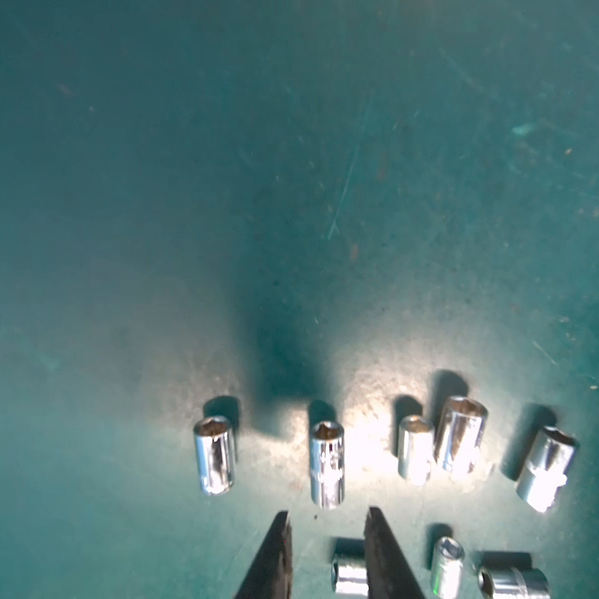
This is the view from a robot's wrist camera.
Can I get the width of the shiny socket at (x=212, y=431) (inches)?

The real width of the shiny socket at (x=212, y=431) is roughly 0.4 inches.

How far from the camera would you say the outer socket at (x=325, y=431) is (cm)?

The depth of the outer socket at (x=325, y=431) is 11.0 centimetres.

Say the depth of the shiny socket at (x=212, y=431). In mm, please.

The camera is separated from the shiny socket at (x=212, y=431) by 103 millimetres.

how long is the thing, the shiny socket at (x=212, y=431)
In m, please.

The maximum extent of the shiny socket at (x=212, y=431) is roughly 0.023 metres.

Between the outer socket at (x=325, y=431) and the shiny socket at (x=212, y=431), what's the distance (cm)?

The segment joining the outer socket at (x=325, y=431) and the shiny socket at (x=212, y=431) has a length of 3.5 centimetres.

